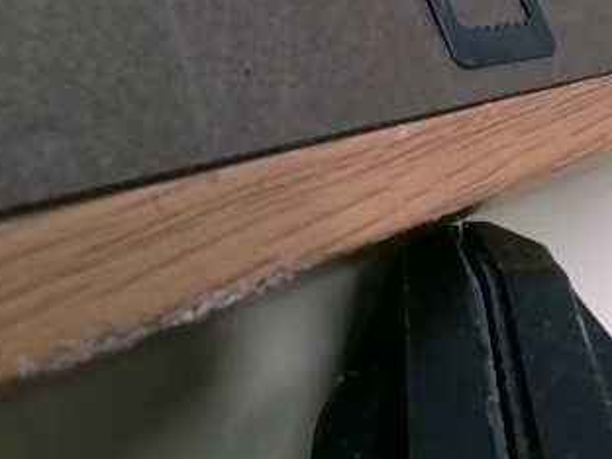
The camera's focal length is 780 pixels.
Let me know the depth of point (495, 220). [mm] 114 mm, roughly.
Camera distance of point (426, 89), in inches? That's 3.1 in.
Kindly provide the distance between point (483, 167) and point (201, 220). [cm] That's roughly 3.1 cm.
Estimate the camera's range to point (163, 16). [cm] Its depth is about 6.6 cm.
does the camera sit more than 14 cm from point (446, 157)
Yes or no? no
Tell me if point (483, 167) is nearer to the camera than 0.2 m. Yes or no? yes
